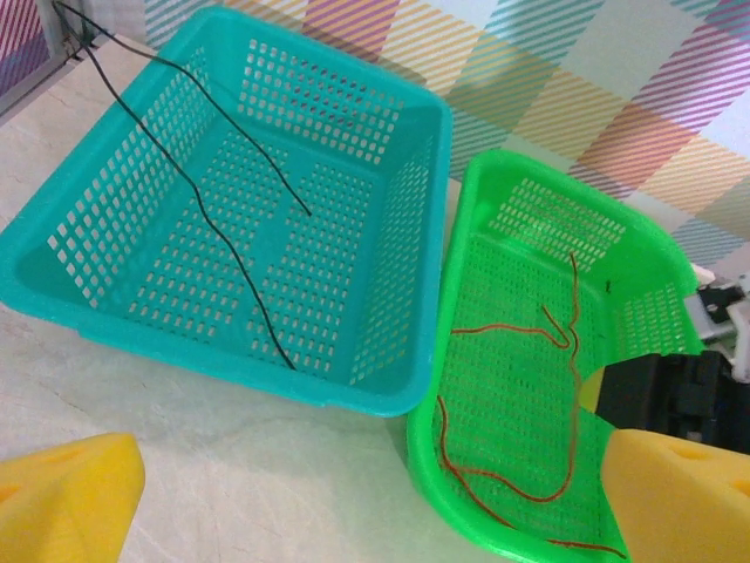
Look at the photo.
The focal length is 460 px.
The camera sees the green basket at (504,381) at a depth of 43.5 cm.
Relative to the camera, the teal basket at (113,257) sits at a depth of 34.8 cm.
The side offset from the fingertips to the teal basket at (113,257) works out to 19.4 cm to the left.
